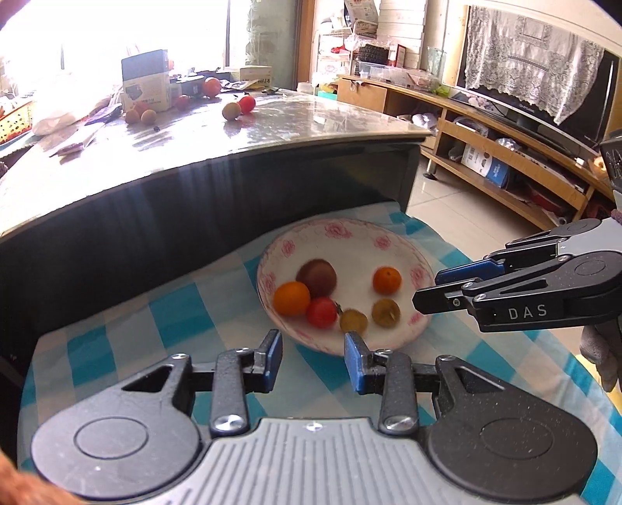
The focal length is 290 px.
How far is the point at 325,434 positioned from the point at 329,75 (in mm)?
2209

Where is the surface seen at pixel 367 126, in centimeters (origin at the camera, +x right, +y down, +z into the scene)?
(6.7, -17.6, 32.3)

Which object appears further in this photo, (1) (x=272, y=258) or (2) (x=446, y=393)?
(1) (x=272, y=258)

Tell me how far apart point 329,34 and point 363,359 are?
90.65 inches

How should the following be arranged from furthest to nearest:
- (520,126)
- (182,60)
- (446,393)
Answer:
(182,60)
(520,126)
(446,393)

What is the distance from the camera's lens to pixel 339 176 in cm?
33.2

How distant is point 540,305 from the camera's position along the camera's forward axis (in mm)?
103

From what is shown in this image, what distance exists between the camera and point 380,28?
143.1cm

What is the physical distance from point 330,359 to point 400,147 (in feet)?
0.92

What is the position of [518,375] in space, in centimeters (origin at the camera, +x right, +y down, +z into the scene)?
(21.9, 11.4, 23.5)

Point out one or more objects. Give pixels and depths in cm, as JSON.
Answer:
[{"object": "brown round fruit", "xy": [317, 273], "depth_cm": 27.1}, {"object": "white flowered plate", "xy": [393, 237], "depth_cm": 33.3}, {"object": "red tomato", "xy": [322, 312], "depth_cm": 25.8}]

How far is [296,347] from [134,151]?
26.0 cm

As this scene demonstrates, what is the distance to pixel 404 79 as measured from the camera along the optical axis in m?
1.20

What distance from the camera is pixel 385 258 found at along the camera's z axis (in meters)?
0.33

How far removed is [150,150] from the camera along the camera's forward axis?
239 millimetres

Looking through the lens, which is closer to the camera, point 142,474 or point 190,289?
point 142,474

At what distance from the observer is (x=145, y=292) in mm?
274

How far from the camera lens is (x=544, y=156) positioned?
810 mm
